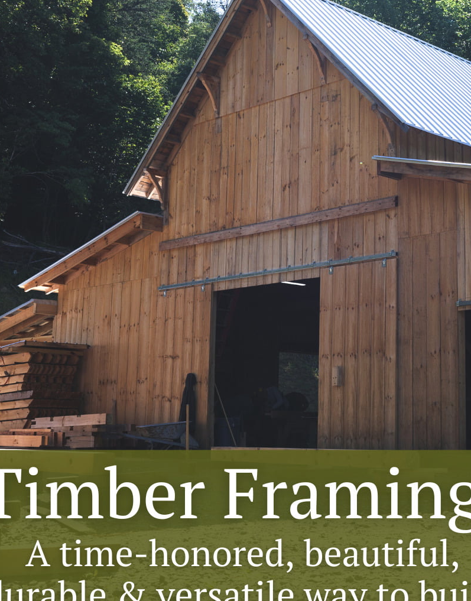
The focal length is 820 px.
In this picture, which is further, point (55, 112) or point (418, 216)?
point (55, 112)

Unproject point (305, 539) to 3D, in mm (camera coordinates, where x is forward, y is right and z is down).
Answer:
(8156, 701, 2385)

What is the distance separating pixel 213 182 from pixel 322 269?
144 inches

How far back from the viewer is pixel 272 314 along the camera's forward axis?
71.7ft

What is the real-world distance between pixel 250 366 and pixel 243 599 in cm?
1500

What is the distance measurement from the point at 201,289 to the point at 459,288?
5974 millimetres

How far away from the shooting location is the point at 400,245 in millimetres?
13187

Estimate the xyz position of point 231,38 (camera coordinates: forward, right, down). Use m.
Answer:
(16.65, -0.07, -5.30)

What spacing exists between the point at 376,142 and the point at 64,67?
28196 millimetres

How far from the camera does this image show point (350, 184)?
1417 centimetres

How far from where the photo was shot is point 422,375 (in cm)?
1256

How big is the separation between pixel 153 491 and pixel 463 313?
17.4 ft

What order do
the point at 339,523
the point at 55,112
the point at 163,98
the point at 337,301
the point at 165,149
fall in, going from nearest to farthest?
the point at 339,523, the point at 337,301, the point at 165,149, the point at 55,112, the point at 163,98

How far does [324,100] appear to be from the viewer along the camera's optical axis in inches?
584

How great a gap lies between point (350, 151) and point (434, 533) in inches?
306

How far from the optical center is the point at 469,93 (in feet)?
53.7

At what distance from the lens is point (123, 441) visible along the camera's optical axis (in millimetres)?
17719

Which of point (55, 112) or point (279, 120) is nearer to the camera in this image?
point (279, 120)

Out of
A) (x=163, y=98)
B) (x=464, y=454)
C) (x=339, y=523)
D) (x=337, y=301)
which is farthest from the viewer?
(x=163, y=98)

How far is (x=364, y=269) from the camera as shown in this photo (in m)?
13.7

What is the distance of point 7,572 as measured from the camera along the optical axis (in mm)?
6262

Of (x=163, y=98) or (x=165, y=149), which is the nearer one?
(x=165, y=149)

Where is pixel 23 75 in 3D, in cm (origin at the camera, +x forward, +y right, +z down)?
(3710, -955, -1013)
